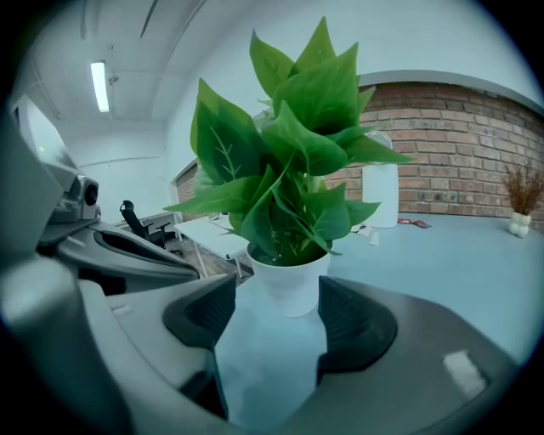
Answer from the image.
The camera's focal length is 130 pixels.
Input: Does the point at (327,185) or the point at (255,255) sit farther from the camera?
Output: the point at (327,185)
Input: I need to know if the white pot near (289,285) is closer than 200 mm to the camera. True or false?
Output: true
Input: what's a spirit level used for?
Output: it's used to check whether a surface is perfectly horizontal or vertical.
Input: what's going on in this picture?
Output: a robot gripper is reaching around a leafy green plant in a white pot on a table, in a room with a brick wall behind it.
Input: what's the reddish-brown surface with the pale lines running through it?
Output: a brick wall
Input: Determine whether the point at (182,156) is located at a distance greater than 4000 mm from the camera. True or false?
Output: false
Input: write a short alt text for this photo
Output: a gripper's dark jaws on either side of a potted green plant on a table.
